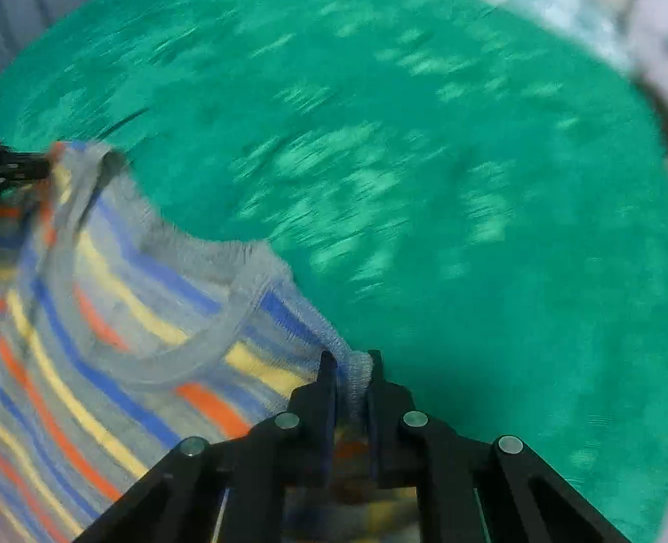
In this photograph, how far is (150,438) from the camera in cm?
12.3

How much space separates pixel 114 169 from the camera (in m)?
0.190

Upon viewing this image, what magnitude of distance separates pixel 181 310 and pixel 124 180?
126mm

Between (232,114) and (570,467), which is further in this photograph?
(232,114)

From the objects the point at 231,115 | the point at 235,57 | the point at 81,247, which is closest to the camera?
the point at 81,247

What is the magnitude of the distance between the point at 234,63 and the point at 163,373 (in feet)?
0.924

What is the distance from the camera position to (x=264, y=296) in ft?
0.500

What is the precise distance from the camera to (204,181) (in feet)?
0.610

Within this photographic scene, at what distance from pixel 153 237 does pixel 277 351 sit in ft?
0.340

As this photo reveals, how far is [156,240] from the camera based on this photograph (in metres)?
0.163

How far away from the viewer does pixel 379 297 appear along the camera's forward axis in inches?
6.35

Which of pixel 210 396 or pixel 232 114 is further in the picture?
pixel 232 114

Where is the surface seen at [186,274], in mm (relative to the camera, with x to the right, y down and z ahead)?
(-82, 1, 157)

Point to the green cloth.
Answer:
(445, 187)

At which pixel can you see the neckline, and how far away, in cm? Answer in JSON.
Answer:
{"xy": [185, 338], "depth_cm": 14.3}

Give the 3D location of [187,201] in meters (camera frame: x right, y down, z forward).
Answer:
(-0.096, -0.046, 0.181)

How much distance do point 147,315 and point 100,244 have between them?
0.068m

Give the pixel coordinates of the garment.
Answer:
[70,338]

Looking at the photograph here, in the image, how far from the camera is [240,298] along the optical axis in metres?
0.153

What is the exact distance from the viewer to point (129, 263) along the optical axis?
0.158 m
